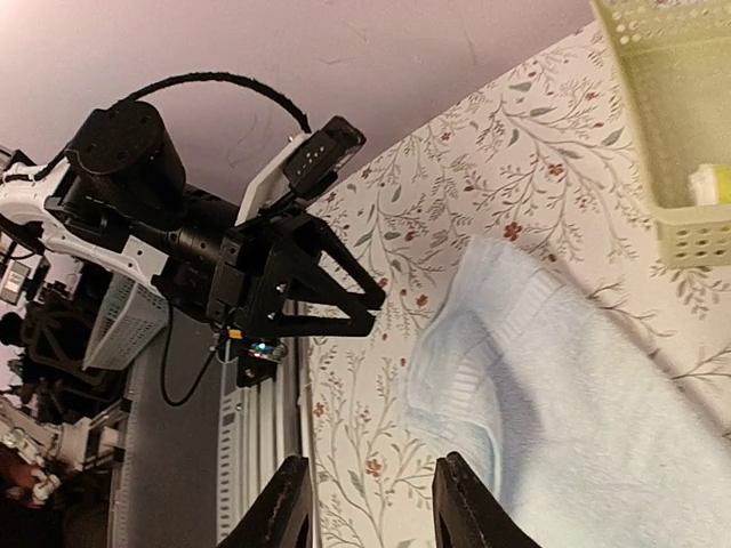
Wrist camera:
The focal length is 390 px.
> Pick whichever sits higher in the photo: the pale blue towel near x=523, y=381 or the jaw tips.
the pale blue towel near x=523, y=381
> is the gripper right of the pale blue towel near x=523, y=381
nope
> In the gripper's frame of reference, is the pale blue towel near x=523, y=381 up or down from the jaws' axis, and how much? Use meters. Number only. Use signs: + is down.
0.091
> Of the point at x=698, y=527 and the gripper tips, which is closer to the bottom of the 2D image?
the point at x=698, y=527
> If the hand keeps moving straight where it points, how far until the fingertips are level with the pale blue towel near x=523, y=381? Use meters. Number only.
0.133
